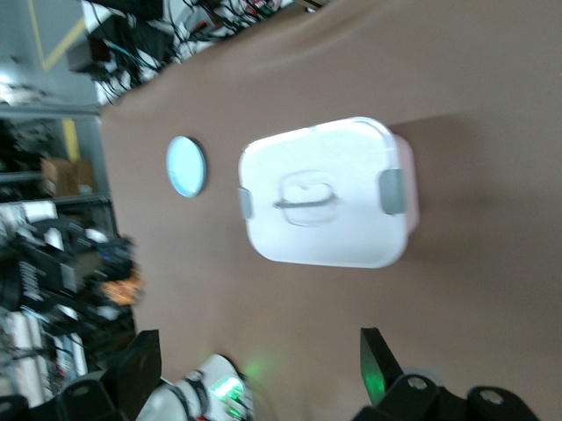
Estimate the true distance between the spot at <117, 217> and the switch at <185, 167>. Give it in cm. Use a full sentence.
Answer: From the spot at <117, 217> to the switch at <185, 167> it is 60 cm.
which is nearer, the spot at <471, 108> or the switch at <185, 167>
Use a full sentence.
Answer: Of the switch at <185, 167> and the spot at <471, 108>, the one nearer the lens is the spot at <471, 108>.
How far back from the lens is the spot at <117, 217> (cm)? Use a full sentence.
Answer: The z-distance from the camera to the spot at <117, 217> is 147 cm.
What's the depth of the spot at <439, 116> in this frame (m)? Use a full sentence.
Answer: Seen from the camera, the spot at <439, 116> lies at a depth of 0.58 m.
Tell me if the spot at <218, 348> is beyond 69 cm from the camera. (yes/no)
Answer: Yes
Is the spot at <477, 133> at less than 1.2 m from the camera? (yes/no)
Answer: Yes
